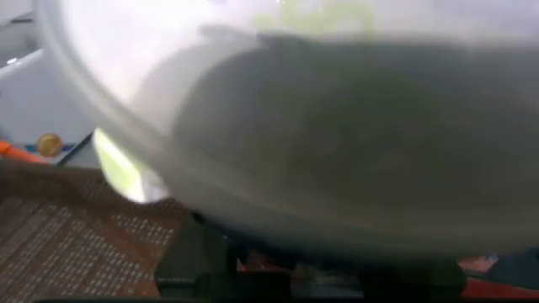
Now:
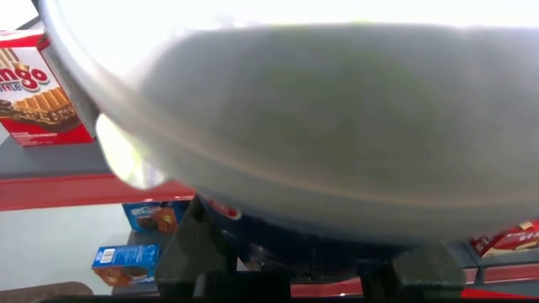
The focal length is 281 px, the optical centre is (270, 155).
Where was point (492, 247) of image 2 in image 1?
out of view
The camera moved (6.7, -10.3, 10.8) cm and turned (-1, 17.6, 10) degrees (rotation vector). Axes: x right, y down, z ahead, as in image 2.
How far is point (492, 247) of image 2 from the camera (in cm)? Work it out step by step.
Match in image 1: out of view, so can't triangulate
Depth by eye: about 68.4 cm
